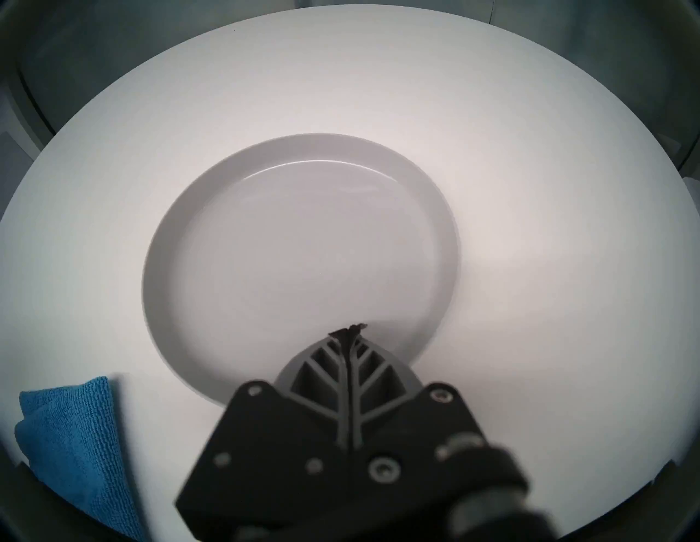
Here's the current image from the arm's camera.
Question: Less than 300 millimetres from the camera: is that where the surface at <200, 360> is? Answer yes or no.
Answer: Yes

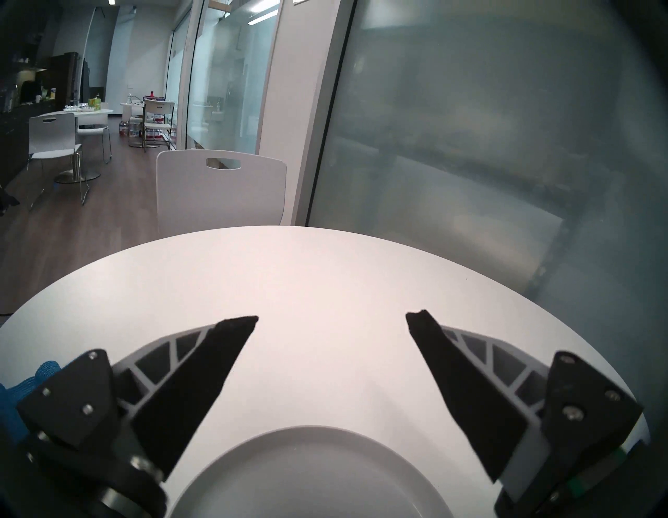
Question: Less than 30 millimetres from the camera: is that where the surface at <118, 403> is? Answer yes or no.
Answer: No

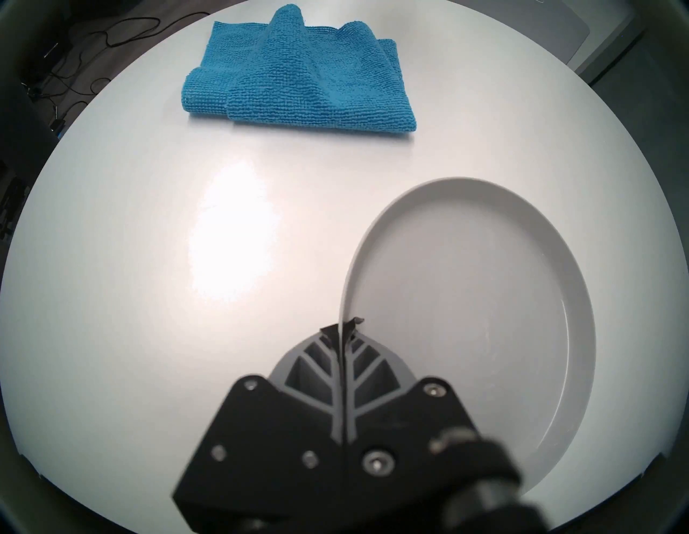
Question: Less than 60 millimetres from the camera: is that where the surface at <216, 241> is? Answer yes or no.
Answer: No

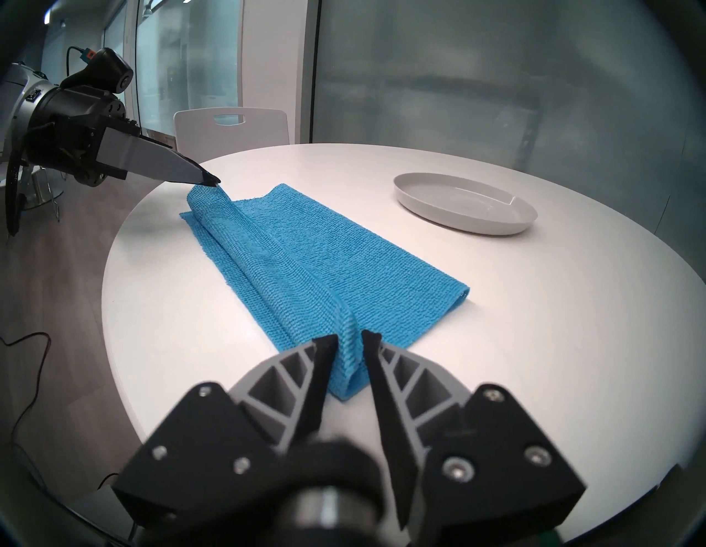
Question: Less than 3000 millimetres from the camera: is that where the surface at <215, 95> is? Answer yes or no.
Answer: Yes

